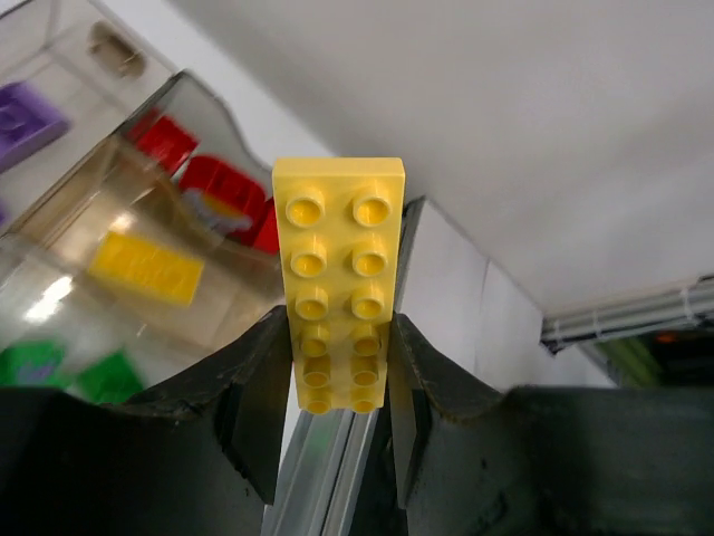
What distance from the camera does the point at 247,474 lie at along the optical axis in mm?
87

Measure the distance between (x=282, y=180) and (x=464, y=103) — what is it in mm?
377

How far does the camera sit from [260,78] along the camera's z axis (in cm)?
45.7

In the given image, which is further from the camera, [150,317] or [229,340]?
[229,340]

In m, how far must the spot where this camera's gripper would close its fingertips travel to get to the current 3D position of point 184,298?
0.176

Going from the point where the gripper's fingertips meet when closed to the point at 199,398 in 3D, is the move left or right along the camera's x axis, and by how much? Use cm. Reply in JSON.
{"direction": "left", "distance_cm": 2.1}

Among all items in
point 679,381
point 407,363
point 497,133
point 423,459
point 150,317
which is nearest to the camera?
point 423,459

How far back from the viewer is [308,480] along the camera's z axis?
1.146 feet

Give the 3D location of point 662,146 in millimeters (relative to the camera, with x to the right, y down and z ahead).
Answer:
(286, -117, 406)

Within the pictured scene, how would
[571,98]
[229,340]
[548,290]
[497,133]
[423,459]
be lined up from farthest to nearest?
[548,290], [497,133], [571,98], [229,340], [423,459]

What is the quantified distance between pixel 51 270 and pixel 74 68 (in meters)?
0.150

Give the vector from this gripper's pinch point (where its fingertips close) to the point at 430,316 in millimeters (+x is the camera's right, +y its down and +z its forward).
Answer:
(86, 32, 329)

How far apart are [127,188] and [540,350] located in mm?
562

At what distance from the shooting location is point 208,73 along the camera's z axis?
38.9 centimetres

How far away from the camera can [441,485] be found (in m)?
0.060

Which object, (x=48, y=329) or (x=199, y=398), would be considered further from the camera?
(x=48, y=329)

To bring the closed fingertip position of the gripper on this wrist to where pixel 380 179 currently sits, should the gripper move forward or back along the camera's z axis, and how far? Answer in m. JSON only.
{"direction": "back", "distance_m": 0.044}

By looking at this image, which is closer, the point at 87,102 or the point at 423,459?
the point at 423,459

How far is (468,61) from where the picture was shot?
0.397 metres

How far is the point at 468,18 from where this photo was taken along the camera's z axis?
1.208 ft

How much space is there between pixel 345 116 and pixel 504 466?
1.570ft

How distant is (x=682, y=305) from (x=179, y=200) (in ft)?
1.869

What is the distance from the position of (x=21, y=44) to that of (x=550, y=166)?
1.511 ft

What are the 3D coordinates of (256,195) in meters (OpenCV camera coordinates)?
(-0.076, -0.057, 0.328)

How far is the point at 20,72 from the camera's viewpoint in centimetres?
28.5

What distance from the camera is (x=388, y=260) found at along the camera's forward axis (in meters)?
0.119

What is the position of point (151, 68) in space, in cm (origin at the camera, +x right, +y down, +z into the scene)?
(-14.4, -14.2, 30.4)
